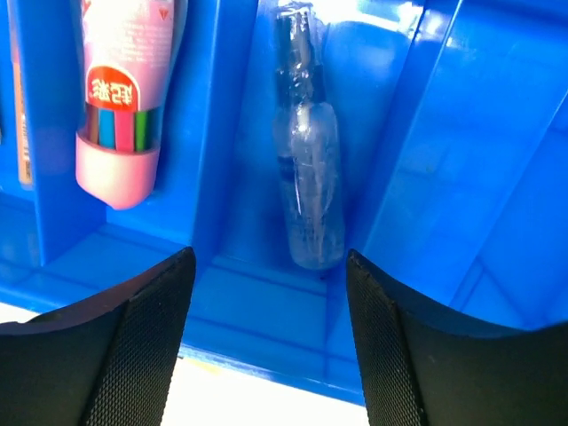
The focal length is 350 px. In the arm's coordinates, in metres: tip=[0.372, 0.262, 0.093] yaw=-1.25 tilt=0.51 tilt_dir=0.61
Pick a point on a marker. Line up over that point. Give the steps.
Marker: at (120, 98)
Going straight down, the gripper lands at: (286, 215)
Gap right in the picture: about -0.077 m
Gap up in the picture: about 0.061 m
Picture right, in the arm's axes = (cos(yaw), sin(yaw)) = (cos(-1.25), sin(-1.25)) = (0.315, -0.949)
Picture up, in the arm's axes = (-sin(yaw), cos(yaw)) = (0.949, 0.315)
Move = gap right * picture right + gap up * picture up = -0.077 * (0.315, -0.949) + 0.061 * (0.949, 0.315) = (0.034, 0.092) m
Target = tip + move = (0.372, 0.262) + (0.034, 0.092) = (0.406, 0.354) m
Distance to move = sqrt(0.034^2 + 0.092^2) = 0.098 m
Lined up before the move (within 0.02 m)? 0.098 >= 0.02, so no
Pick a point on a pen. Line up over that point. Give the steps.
Pen: at (308, 177)
Going straight down, the gripper lands at: (286, 215)
Gap right in the picture: about 0.011 m
Gap up in the picture: about 0.023 m
Picture right, in the arm's axes = (cos(yaw), sin(yaw)) = (cos(-1.25), sin(-1.25)) = (0.315, -0.949)
Picture up, in the arm's axes = (-sin(yaw), cos(yaw)) = (0.949, 0.315)
Move = gap right * picture right + gap up * picture up = 0.011 * (0.315, -0.949) + 0.023 * (0.949, 0.315) = (0.025, -0.003) m
Target = tip + move = (0.372, 0.262) + (0.025, -0.003) = (0.397, 0.259) m
Distance to move = sqrt(0.025^2 + (-0.003)^2) = 0.025 m
Lined up before the move (within 0.02 m)? 0.025 >= 0.02, so no
